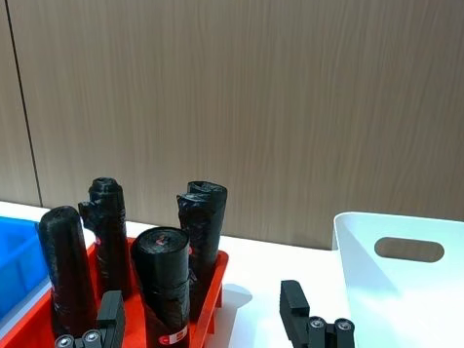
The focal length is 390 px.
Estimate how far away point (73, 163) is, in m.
0.71
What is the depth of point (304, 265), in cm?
57.8
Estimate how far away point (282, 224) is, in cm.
62.5
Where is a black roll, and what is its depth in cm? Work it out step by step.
Position in the image: (59, 229)
Edges: (50, 274), (87, 269)
Size in the image = √((87 − 50)² + (274 − 269)²) = 37 px
Real size ≈ 3.6 cm
Distance = focal length × real size / size in the image = 390 × 3.6 / 37 = 37.9 cm
